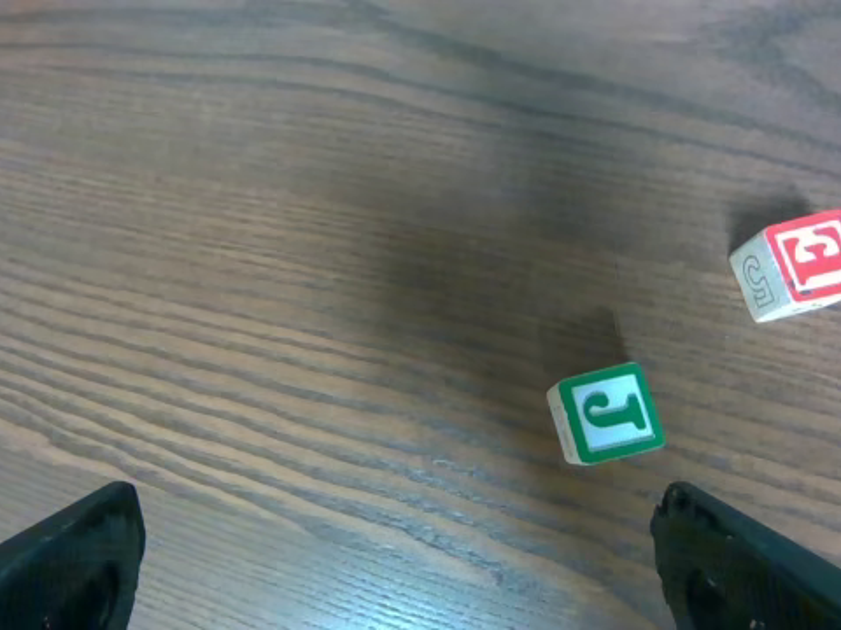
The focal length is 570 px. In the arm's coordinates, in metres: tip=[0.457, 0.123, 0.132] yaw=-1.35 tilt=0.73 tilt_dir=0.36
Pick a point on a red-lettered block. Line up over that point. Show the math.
Red-lettered block: pixel (803, 268)
Where the gripper would land: (429, 490)
Error right in the image: about 0.135 m
Error up in the image: about 0.076 m
Image right, in the arm's axes = (cos(yaw), sin(yaw)) = (cos(-1.35), sin(-1.35)) = (0.219, -0.976)
Image up, in the arm's axes = (-sin(yaw), cos(yaw)) = (0.976, 0.219)
Move = error right * image right + error up * image up = 0.135 * (0.219, -0.976) + 0.076 * (0.976, 0.219) = (0.104, -0.115) m
Goal = tip + move = (0.457, 0.123) + (0.104, -0.115) = (0.561, 0.008) m
Distance to move = sqrt(0.104^2 + (-0.115)^2) = 0.155 m
Lined up before the move (within 0.02 m)? 0.155 >= 0.02, so no
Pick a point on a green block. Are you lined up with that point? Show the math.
Green block: pixel (601, 403)
Where the gripper would land: (429, 490)
Error right in the image: about 0.062 m
Error up in the image: about 0.030 m
Image right, in the arm's axes = (cos(yaw), sin(yaw)) = (cos(-1.35), sin(-1.35)) = (0.219, -0.976)
Image up, in the arm's axes = (-sin(yaw), cos(yaw)) = (0.976, 0.219)
Move = error right * image right + error up * image up = 0.062 * (0.219, -0.976) + 0.030 * (0.976, 0.219) = (0.043, -0.054) m
Goal = tip + move = (0.457, 0.123) + (0.043, -0.054) = (0.500, 0.069) m
Distance to move = sqrt(0.043^2 + (-0.054)^2) = 0.069 m
Lined up (within 0.02 m)? 0.069 >= 0.02, so no
